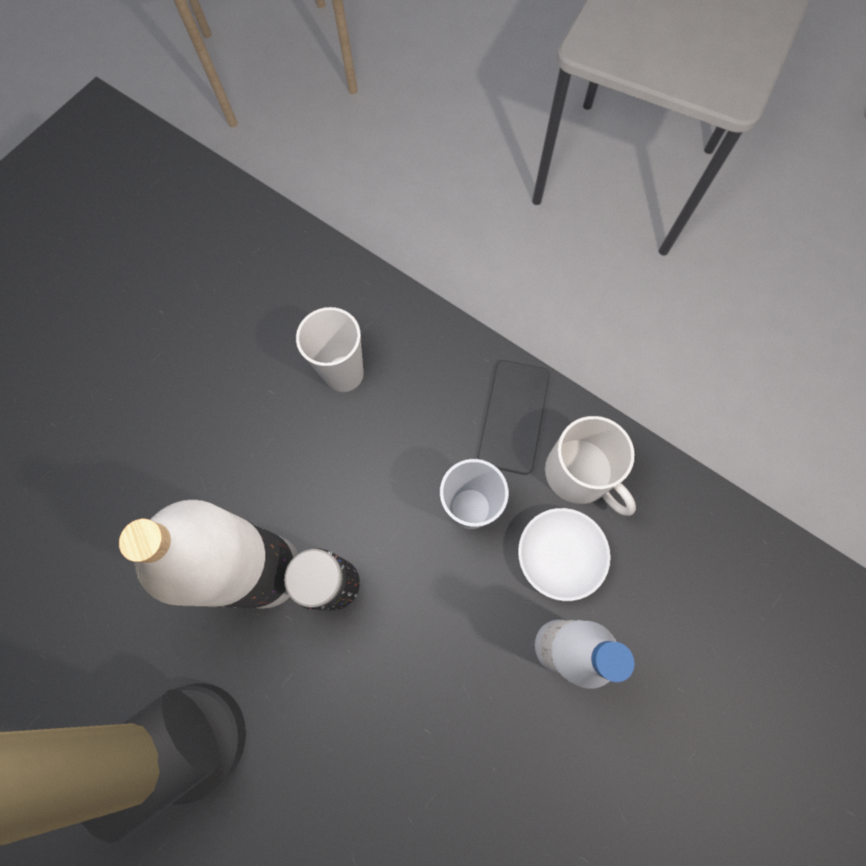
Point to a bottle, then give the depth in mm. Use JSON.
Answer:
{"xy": [208, 558], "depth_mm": 470}

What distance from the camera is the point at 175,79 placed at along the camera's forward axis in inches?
72.37

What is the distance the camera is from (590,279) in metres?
1.599

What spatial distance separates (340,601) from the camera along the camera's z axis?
628 millimetres

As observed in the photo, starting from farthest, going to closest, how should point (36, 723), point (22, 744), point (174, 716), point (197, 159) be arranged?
point (197, 159) > point (36, 723) > point (174, 716) > point (22, 744)

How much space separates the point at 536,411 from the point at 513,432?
42 millimetres

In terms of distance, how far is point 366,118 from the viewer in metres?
1.777

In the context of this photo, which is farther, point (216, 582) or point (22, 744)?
point (216, 582)

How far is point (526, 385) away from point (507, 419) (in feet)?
0.177

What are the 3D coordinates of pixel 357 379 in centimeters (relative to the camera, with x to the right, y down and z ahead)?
(-9.9, -7.0, 76.6)

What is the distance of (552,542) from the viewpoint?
71.8 centimetres

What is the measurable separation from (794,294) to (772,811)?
4.463 ft

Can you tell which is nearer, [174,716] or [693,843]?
[174,716]

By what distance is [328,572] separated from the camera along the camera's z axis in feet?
1.935

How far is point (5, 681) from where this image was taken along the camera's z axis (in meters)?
0.687

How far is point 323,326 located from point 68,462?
0.383 m

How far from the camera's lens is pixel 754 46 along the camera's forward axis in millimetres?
1234

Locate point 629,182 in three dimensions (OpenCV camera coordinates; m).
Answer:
(0.565, -0.722, 1.690)
